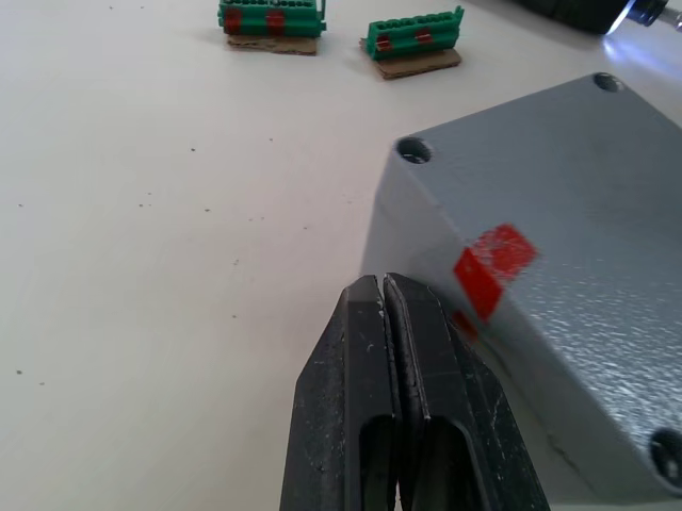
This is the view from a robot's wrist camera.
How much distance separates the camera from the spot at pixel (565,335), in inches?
2.6 in.
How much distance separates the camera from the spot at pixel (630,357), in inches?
2.6 in.
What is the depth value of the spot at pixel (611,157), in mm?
94 mm.
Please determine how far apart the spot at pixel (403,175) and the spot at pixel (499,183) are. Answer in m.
0.019 m.
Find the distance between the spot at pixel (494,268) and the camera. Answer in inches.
2.9 in.
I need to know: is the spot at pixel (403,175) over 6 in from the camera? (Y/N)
N.
